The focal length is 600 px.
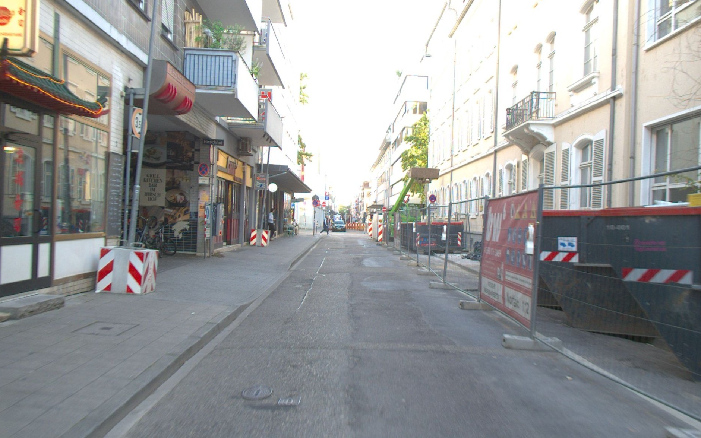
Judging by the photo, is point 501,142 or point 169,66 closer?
point 169,66

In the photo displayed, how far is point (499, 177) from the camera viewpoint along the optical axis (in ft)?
91.1

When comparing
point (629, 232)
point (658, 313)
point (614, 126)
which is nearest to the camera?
point (658, 313)

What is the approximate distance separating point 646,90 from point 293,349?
12.1 metres

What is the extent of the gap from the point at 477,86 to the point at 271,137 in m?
14.0

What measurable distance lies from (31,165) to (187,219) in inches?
444

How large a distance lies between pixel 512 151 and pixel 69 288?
20057 mm

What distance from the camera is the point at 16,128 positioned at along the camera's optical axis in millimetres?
9190

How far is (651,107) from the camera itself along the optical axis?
47.9 feet

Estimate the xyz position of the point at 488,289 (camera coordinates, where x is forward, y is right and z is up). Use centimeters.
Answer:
(1061, 243, -120)

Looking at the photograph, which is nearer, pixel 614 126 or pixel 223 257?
pixel 614 126

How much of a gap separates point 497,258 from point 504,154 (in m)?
18.2

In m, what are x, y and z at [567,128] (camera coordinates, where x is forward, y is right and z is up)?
(19.56, 7.10, 2.83)

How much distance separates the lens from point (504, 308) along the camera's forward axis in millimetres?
9434

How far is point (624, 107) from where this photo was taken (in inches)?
618

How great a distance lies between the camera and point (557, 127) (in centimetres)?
2053

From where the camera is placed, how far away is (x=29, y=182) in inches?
352

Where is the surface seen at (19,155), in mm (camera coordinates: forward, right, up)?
(8183, -4461, 819)

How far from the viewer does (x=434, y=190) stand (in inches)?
1900

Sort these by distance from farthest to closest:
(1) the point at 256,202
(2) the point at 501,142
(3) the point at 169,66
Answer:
(1) the point at 256,202
(2) the point at 501,142
(3) the point at 169,66

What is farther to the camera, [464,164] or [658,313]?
[464,164]

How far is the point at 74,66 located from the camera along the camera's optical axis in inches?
412

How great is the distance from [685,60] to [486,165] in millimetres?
17738
